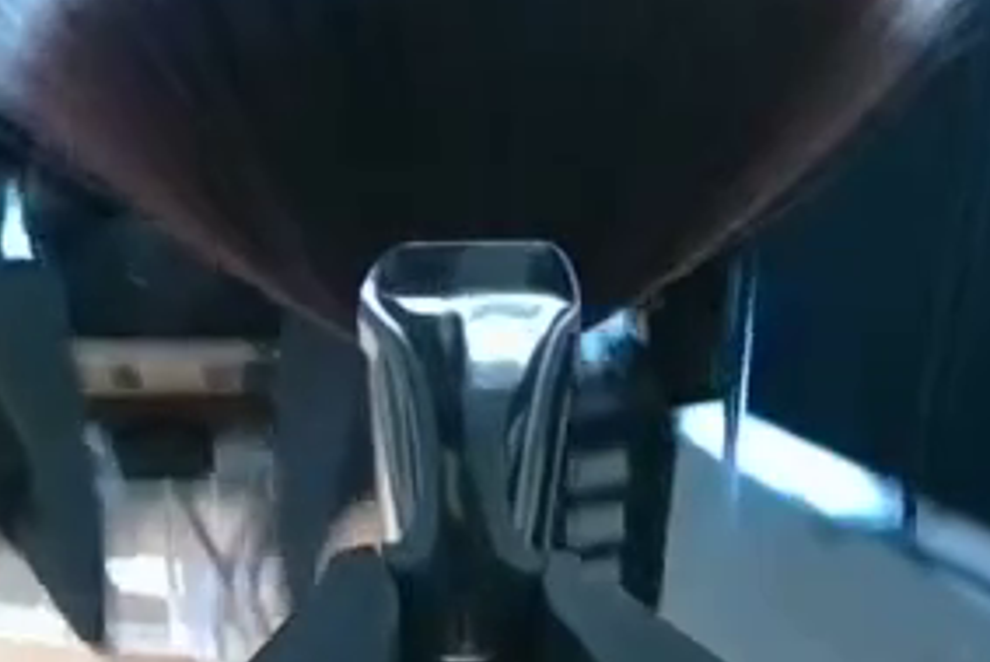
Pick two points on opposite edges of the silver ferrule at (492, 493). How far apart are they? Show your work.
True size ≈ 1.6 cm
Edge pixels: (379, 493), (557, 493)
Size in the image = 557 − 379 = 178 px
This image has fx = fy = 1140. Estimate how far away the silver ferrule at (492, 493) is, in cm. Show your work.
Distance from the camera = focal length × true size ÷ size in the image = 1140 × 1.6 ÷ 178 = 10.2 cm
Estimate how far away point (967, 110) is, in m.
2.107
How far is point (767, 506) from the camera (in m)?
2.604
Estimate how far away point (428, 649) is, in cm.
9.8
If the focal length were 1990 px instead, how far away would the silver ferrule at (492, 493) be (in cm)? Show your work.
Distance from the camera = focal length × true size ÷ size in the image = 1990 × 1.6 ÷ 178 = 17.9 cm
